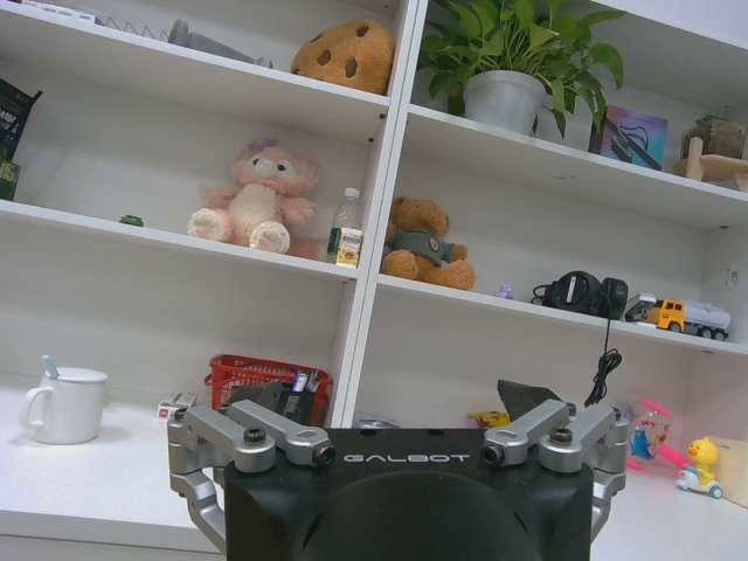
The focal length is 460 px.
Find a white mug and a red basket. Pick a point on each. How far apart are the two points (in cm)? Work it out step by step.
White mug: pixel (66, 406), depth ≈ 64.8 cm
Red basket: pixel (231, 371), depth ≈ 87.8 cm
Gap in the image plane ≈ 17.0 cm
Depth gap = 87.8 − 64.8 = 23.0 cm
Straight-line distance = √(gap in the image plane² + depth gap²) = √(17.0² + 23.0²) = 28.6 cm
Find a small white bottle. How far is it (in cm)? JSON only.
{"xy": [346, 236], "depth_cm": 90.3}
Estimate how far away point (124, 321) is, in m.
1.017
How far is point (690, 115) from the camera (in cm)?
127.6
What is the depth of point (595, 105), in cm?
102.7
